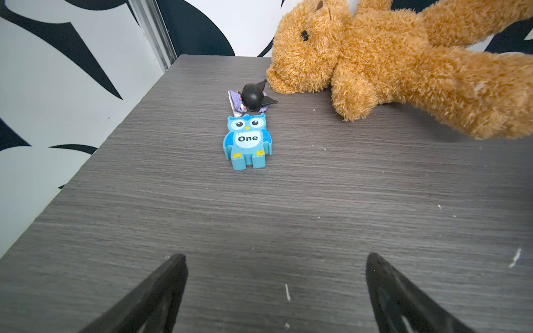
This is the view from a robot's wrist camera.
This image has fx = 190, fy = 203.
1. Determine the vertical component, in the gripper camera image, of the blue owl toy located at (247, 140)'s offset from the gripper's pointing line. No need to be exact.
Up: 0.01 m.
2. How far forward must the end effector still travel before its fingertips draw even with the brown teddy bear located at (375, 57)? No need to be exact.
~0.20 m.
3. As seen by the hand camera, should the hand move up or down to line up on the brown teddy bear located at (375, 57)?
Up.
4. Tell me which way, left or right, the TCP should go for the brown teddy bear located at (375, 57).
Right.
